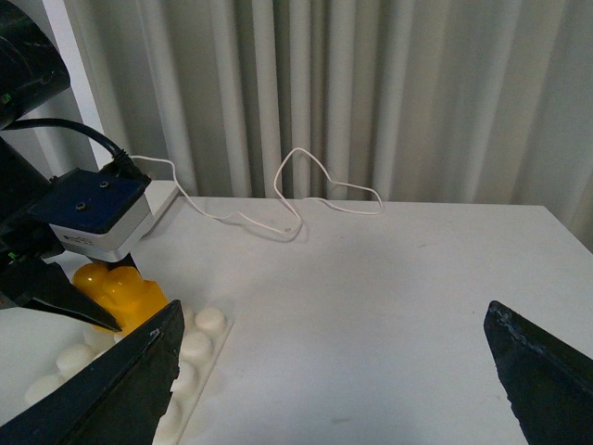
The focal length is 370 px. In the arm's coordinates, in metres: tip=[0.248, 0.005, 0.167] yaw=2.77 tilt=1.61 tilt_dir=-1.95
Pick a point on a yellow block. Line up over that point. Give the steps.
Yellow block: at (121, 292)
Going straight down, the gripper lands: below the image
Gap right in the image: about -0.137 m
Gap up in the image: about 0.134 m
Image right, in the arm's axes = (cos(yaw), sin(yaw)) = (cos(2.77), sin(2.77)) = (-0.932, 0.363)
Image up, in the arm's axes = (-sin(yaw), cos(yaw)) = (-0.363, -0.932)
Move = gap right * image right + gap up * image up = -0.137 * (-0.932, 0.363) + 0.134 * (-0.363, -0.932) = (0.079, -0.175) m
Goal = tip + move = (0.248, 0.005) + (0.079, -0.175) = (0.327, -0.170) m
Distance to move = sqrt(0.079^2 + (-0.175)^2) = 0.192 m
Lined up before the move (within 0.02 m)? 0.192 >= 0.02, so no
